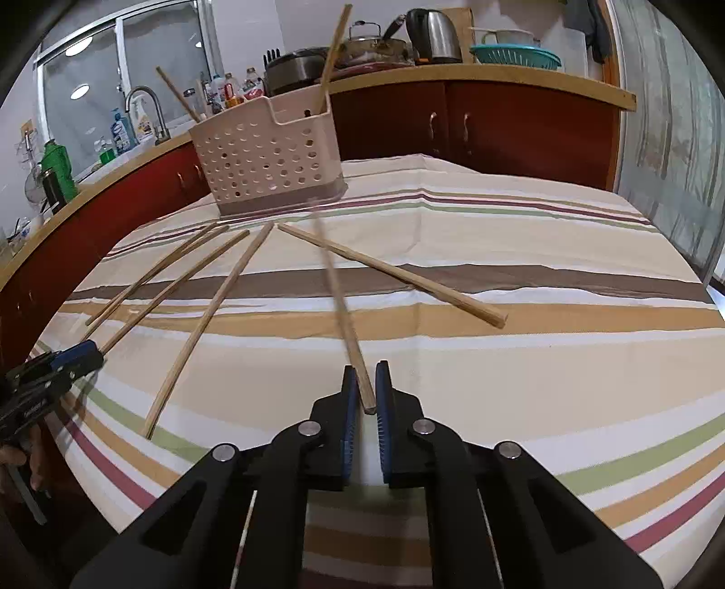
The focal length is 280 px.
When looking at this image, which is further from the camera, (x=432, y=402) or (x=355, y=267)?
(x=355, y=267)

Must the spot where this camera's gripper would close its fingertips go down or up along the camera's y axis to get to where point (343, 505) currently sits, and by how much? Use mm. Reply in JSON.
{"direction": "down", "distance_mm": 41}

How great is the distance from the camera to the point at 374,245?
8.52 inches

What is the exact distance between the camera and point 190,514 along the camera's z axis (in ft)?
0.140

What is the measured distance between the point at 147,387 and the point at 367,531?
0.166m

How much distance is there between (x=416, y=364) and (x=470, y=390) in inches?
1.15

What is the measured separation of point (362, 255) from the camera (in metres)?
0.202

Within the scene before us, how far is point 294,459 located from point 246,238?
0.876ft

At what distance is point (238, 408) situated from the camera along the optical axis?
12.7cm

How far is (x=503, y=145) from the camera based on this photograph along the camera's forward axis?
0.469 metres

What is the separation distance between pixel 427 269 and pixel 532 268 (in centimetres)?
7.7

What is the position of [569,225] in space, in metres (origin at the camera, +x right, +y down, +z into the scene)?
(0.199, -0.077, 0.207)

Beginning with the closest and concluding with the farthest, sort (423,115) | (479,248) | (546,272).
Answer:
(546,272), (479,248), (423,115)

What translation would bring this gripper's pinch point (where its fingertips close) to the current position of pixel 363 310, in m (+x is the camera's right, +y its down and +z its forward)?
(-0.001, -0.034, 0.037)

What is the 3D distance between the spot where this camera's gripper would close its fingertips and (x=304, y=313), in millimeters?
67

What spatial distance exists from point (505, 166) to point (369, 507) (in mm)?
643

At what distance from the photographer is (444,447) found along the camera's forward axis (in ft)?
0.214

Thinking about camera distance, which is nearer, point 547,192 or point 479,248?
point 479,248

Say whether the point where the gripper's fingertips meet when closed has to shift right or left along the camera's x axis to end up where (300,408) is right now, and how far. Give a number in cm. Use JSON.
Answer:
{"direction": "left", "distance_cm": 3.2}

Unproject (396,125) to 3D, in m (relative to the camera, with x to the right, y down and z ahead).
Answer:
(0.081, -0.459, 0.597)

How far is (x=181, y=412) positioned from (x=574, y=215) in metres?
0.379

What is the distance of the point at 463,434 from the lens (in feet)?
0.336

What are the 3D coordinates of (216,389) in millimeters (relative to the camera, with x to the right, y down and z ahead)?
(-84, 48, 138)

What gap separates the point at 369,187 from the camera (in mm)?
323

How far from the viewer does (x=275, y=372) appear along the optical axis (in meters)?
0.142

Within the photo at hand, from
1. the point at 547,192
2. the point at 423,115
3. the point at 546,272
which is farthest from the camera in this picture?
the point at 423,115
